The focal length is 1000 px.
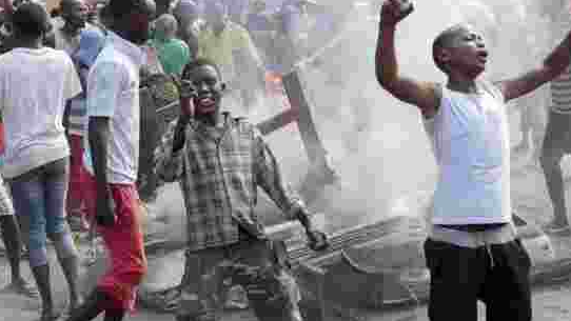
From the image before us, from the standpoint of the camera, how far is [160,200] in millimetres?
9055

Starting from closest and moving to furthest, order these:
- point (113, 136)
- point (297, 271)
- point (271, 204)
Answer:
point (113, 136) → point (297, 271) → point (271, 204)

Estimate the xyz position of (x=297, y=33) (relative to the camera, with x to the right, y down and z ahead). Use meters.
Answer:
(0.16, -1.66, 12.99)

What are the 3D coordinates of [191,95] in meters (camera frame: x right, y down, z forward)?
(-0.40, -0.28, 4.27)

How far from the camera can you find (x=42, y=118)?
5.50 m

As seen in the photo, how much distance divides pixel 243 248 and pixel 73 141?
3.46m

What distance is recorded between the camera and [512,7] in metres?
10.5

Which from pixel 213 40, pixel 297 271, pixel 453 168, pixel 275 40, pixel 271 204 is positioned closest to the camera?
pixel 453 168

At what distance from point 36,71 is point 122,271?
1346 millimetres

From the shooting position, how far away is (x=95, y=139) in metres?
4.64

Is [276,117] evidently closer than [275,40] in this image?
Yes

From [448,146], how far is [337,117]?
5328mm

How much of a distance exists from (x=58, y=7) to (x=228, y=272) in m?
4.81

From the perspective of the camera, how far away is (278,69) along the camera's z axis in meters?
12.6

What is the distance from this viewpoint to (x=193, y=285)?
4212mm

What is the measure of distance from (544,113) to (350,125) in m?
2.73

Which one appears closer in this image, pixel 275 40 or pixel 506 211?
pixel 506 211

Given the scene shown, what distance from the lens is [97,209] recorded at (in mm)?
4655

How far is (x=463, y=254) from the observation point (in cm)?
397

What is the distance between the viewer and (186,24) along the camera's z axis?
10.2 meters

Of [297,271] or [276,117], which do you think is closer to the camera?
[297,271]

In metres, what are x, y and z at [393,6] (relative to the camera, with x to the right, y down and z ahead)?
(0.40, -0.57, 3.68)

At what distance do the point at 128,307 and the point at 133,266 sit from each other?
20cm
